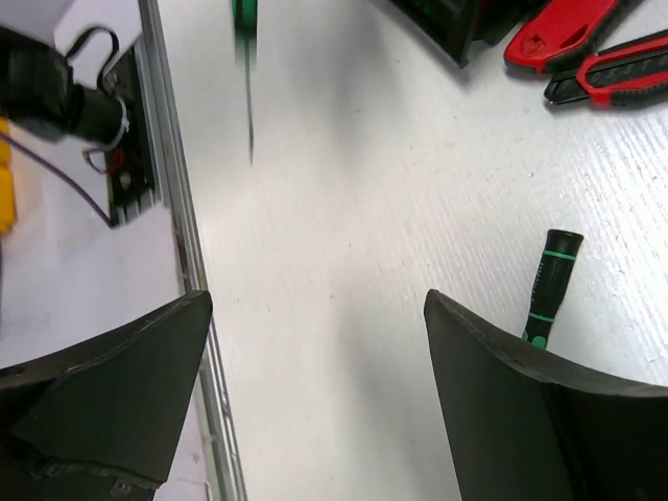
### Depth estimate for the surface at (311, 443), please. (in cm) Reply in plain English.
Looks like 30.8 centimeters.

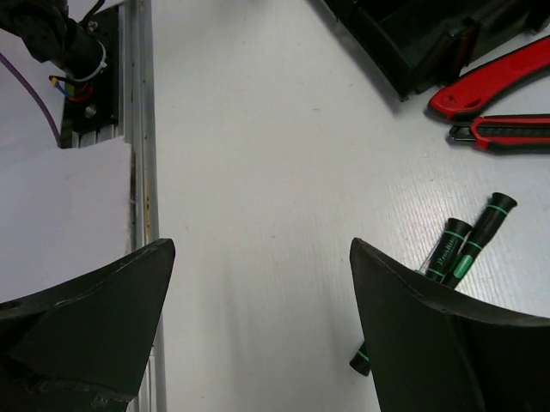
### Depth estimate for the surface at (345, 172), please. (in cm) Reply in plain English.
Looks like 33.5 centimeters.

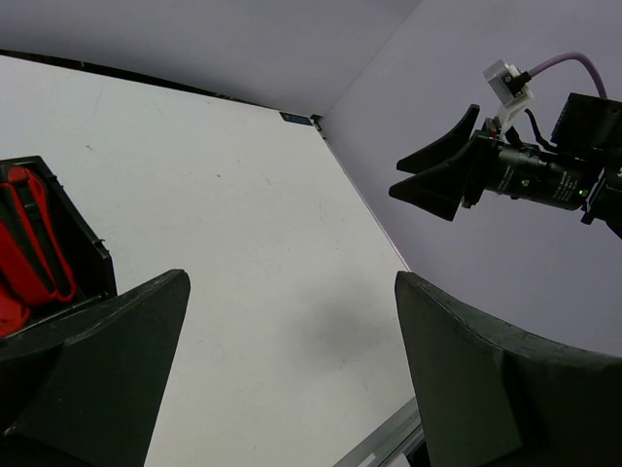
### Depth estimate for the surface at (51, 400), please. (in cm) Reply in plain English.
Looks like 7.1 centimeters.

